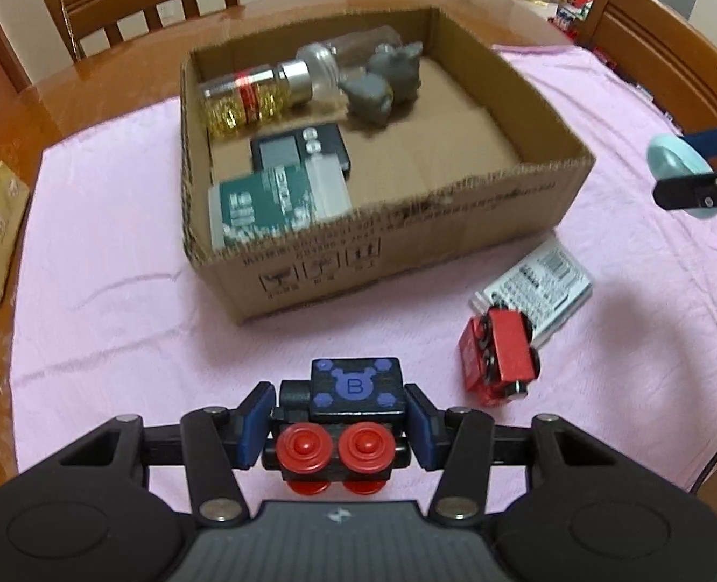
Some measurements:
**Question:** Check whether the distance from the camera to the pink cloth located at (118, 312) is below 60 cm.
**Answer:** Yep

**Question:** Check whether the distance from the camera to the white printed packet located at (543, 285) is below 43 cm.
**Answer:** Yep

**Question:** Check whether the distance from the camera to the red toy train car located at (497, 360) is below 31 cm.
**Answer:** Yep

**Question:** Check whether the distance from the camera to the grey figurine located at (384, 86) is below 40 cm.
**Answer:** Yep

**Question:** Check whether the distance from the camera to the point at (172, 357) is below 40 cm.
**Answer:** Yep

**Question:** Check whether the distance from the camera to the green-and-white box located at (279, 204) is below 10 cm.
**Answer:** Nope

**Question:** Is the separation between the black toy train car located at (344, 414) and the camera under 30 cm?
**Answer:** Yep

